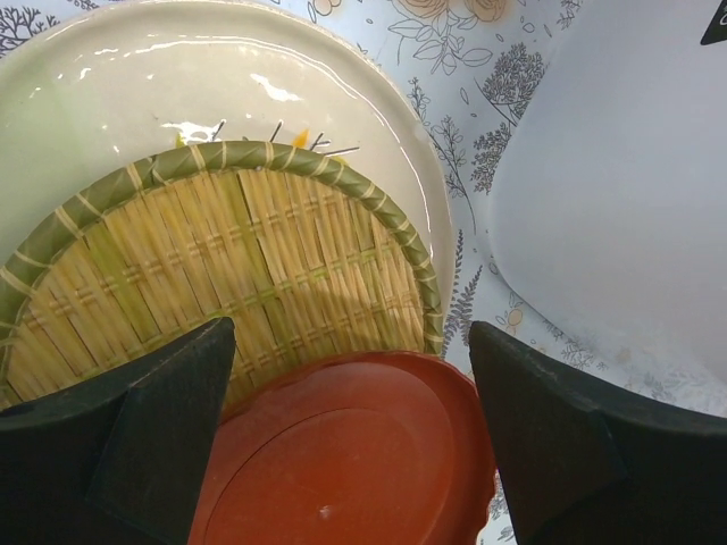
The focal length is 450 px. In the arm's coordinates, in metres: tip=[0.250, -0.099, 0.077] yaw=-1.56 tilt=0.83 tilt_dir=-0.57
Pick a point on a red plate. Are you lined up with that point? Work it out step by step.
Red plate: at (361, 447)
Going straight down, the gripper lands at: (300, 302)
Error right in the picture: about 0.020 m
Error up in the picture: about -0.064 m
Picture right, in the arm's axes = (cos(yaw), sin(yaw)) = (cos(-1.56), sin(-1.56)) = (0.011, -1.000)
Picture up, in the arm's axes = (-sin(yaw), cos(yaw)) = (1.000, 0.011)
Move = error right * picture right + error up * picture up = 0.020 * (0.011, -1.000) + (-0.064) * (1.000, 0.011) = (-0.064, -0.021) m
Goal = tip + move = (0.250, -0.099) + (-0.064, -0.021) = (0.186, -0.120) m
Length of the move = sqrt((-0.064)^2 + (-0.021)^2) = 0.067 m
Lined up (within 0.02 m)? 0.067 >= 0.02, so no
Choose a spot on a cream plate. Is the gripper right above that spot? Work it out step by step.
Cream plate: at (102, 93)
Going straight down, the gripper lands at: (300, 302)
Error right in the picture: about -0.064 m
Error up in the picture: about 0.077 m
Picture right, in the arm's axes = (cos(yaw), sin(yaw)) = (cos(-1.56), sin(-1.56)) = (0.011, -1.000)
Picture up, in the arm's axes = (-sin(yaw), cos(yaw)) = (1.000, 0.011)
Move = error right * picture right + error up * picture up = -0.064 * (0.011, -1.000) + 0.077 * (1.000, 0.011) = (0.076, 0.065) m
Goal = tip + move = (0.250, -0.099) + (0.076, 0.065) = (0.326, -0.034) m
Length of the move = sqrt(0.076^2 + 0.065^2) = 0.100 m
Lined up (within 0.02 m)? 0.100 >= 0.02, so no
